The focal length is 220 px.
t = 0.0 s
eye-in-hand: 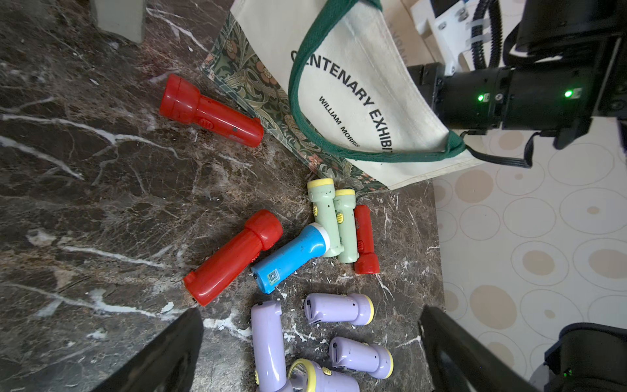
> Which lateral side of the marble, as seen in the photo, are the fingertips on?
right
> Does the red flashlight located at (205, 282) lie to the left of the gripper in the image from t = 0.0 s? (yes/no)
Yes
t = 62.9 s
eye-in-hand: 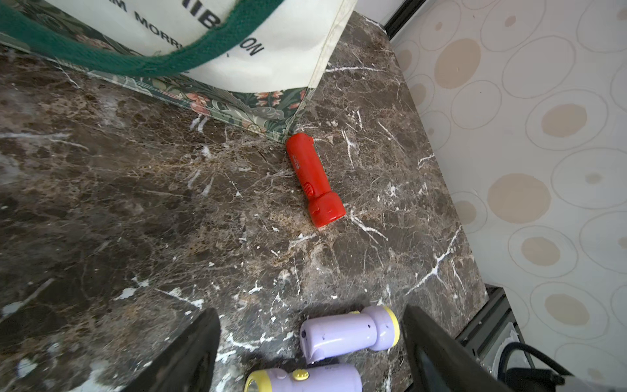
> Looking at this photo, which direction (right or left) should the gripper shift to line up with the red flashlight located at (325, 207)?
right
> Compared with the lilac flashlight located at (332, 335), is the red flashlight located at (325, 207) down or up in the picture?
up
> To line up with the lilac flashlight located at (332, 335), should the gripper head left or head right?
right
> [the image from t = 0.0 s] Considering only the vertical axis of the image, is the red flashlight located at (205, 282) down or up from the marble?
down
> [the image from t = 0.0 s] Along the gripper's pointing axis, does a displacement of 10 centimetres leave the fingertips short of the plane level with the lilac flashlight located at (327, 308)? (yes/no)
Yes
